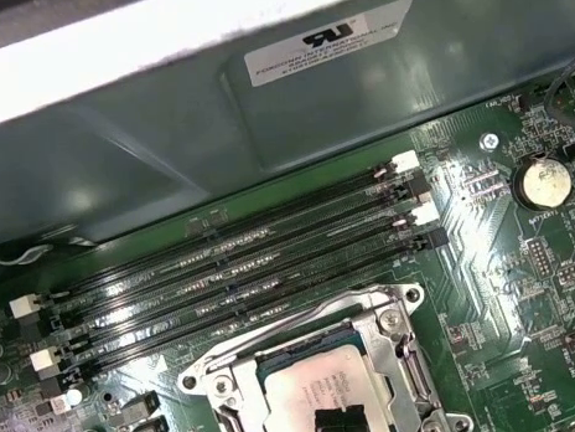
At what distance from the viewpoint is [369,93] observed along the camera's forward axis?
132 millimetres

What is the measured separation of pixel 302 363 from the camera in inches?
7.24

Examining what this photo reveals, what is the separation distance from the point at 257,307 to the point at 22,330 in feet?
0.28

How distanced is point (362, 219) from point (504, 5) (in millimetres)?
103

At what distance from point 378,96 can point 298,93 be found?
37 mm

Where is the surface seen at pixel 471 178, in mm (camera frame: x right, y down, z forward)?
(75, -15, 197)

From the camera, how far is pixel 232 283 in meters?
0.19

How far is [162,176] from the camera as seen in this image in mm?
143

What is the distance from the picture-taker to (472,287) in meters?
0.19

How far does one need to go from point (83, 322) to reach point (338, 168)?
0.12 metres

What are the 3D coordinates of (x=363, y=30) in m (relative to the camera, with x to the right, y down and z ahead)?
(0.014, -0.033, 0.088)

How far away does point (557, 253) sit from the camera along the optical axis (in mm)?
195

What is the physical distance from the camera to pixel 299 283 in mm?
192

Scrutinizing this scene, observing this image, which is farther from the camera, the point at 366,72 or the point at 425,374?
the point at 425,374

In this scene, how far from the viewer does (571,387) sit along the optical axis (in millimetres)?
190

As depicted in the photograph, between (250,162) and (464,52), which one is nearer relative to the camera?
(464,52)

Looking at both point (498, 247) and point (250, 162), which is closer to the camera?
point (250, 162)

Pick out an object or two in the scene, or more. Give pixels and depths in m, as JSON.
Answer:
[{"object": "green motherboard", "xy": [539, 307], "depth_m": 0.193}]
